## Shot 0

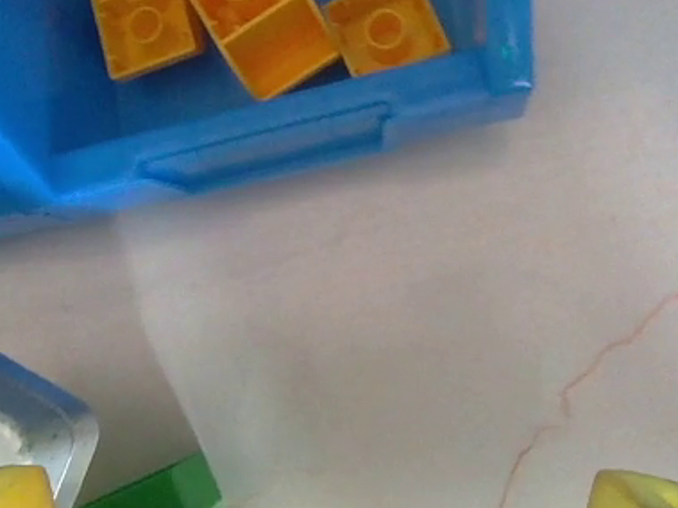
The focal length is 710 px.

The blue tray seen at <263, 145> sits 8.2 in from the camera.
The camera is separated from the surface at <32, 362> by 10.4 in.
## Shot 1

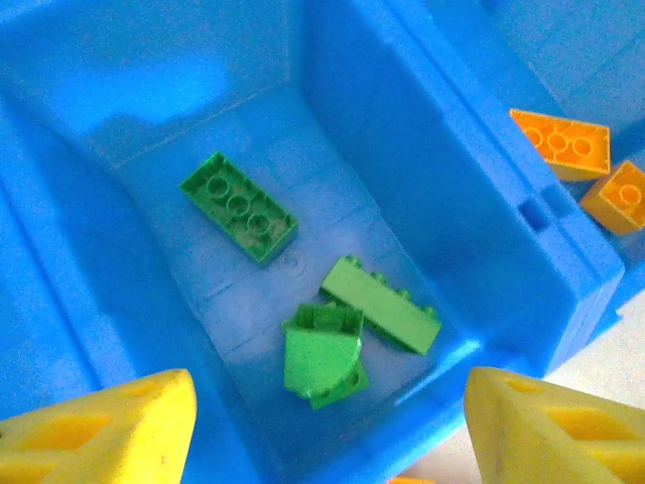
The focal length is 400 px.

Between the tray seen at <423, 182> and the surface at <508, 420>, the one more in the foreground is the surface at <508, 420>.
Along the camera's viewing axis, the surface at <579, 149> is 9.6 in out.
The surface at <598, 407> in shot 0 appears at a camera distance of 9.1 in.
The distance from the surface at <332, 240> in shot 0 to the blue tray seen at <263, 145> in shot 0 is 2.1 in.
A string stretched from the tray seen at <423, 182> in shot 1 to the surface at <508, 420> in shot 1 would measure 4.9 in.
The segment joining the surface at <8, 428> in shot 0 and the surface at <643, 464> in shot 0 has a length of 7.6 in.
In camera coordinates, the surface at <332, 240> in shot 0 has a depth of 9.8 in.
